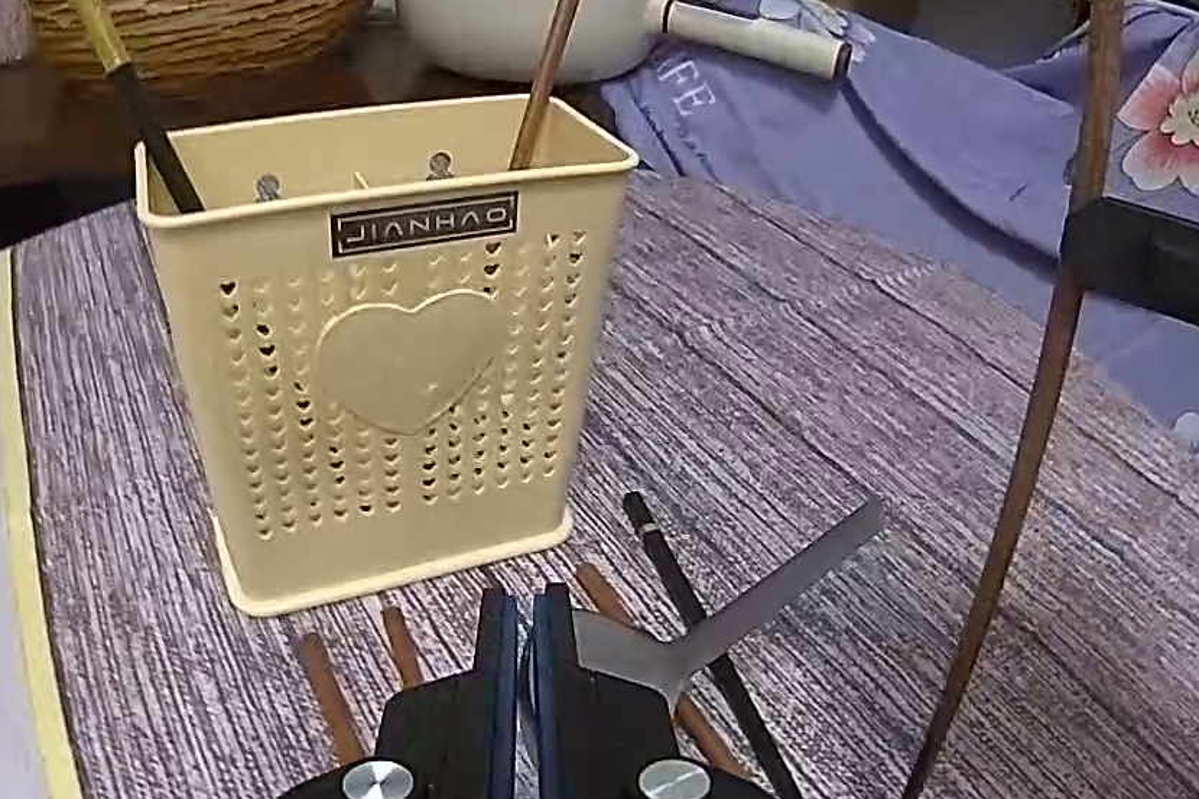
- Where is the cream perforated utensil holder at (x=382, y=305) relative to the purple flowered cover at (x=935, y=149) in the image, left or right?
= left
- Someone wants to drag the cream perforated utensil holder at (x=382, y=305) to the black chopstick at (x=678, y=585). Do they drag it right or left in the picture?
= right
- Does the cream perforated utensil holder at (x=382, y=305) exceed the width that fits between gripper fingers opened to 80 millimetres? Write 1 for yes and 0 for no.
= 1
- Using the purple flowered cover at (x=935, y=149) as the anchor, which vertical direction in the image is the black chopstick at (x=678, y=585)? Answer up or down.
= down
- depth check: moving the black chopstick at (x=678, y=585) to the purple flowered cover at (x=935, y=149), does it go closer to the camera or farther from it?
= farther
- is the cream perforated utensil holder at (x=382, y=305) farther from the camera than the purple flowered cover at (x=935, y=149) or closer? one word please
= closer
